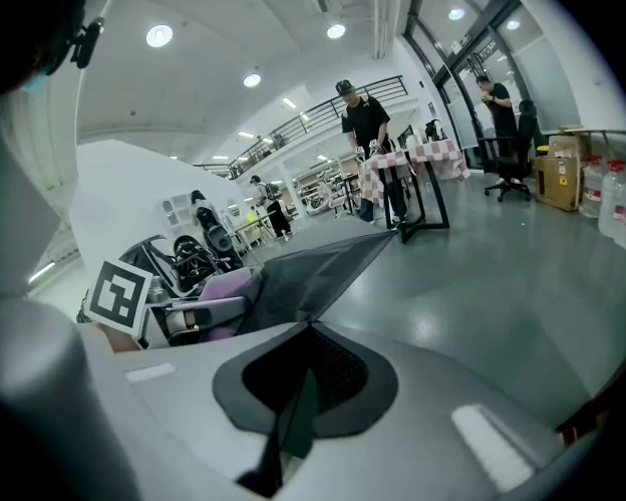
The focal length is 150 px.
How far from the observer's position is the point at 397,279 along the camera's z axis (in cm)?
91.5

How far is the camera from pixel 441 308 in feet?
1.915

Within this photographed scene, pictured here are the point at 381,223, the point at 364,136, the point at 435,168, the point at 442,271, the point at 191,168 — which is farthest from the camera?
the point at 191,168

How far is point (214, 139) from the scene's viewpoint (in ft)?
17.820

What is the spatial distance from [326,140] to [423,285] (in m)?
5.432

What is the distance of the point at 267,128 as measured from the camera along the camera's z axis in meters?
6.232

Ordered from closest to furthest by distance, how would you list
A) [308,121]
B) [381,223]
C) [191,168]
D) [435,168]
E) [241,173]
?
[435,168] → [381,223] → [191,168] → [308,121] → [241,173]

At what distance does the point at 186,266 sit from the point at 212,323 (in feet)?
4.908

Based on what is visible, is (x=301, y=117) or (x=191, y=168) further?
(x=301, y=117)

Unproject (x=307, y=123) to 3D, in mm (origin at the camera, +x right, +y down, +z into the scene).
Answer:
(-199, -4628, 4594)

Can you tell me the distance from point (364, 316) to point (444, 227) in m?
1.125

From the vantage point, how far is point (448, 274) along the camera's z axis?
72.3 centimetres

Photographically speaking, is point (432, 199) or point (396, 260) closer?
point (396, 260)

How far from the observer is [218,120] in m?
4.561

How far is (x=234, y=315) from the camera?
17.6 centimetres

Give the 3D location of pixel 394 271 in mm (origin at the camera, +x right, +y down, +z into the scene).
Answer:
(578, 151, 996)

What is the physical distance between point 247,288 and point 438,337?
75.1 centimetres

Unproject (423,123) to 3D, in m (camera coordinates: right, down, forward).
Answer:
(3.668, -4.153, 3.437)

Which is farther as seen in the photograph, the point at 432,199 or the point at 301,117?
the point at 301,117

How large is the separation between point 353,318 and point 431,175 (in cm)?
127.9

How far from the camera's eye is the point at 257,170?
5556 mm

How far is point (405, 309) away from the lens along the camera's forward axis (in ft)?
2.285

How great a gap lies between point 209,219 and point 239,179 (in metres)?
4.762
